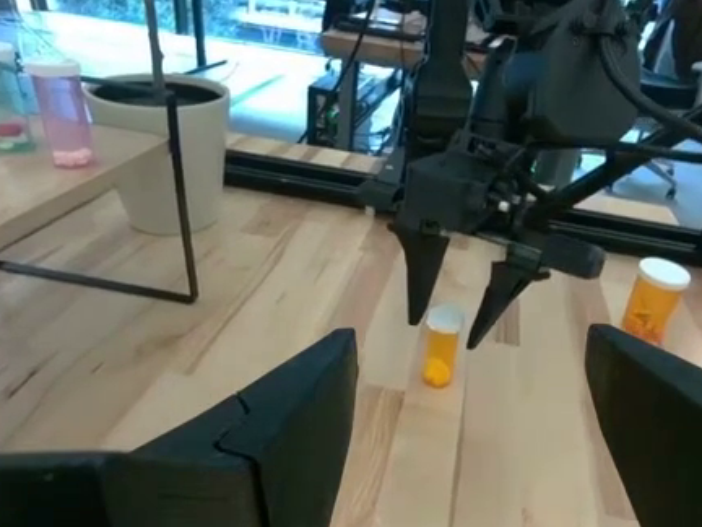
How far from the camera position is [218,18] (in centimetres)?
417.9

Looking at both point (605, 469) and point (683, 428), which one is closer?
point (683, 428)

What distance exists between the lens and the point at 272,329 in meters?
0.45

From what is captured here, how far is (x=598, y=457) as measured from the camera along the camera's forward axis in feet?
1.13

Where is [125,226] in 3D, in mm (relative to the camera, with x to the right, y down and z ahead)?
(-235, -39, 591)

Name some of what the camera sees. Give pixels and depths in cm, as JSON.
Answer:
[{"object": "small orange medicine bottle", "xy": [442, 348], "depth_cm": 38.2}]

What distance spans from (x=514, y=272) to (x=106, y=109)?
38.1cm

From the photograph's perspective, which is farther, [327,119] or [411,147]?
[327,119]

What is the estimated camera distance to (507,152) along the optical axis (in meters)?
0.33

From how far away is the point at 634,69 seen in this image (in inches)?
10.48

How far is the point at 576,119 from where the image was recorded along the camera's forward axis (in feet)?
0.88

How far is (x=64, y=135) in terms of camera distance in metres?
0.34

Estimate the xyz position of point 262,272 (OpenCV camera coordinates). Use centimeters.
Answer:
(-8.4, 0.9, 52.9)

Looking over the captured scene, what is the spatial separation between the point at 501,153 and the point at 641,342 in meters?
0.26

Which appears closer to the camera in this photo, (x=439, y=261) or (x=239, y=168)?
(x=439, y=261)

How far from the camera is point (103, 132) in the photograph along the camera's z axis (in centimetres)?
39.5

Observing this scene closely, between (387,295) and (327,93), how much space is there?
7.297 ft

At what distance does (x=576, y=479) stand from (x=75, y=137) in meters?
0.38
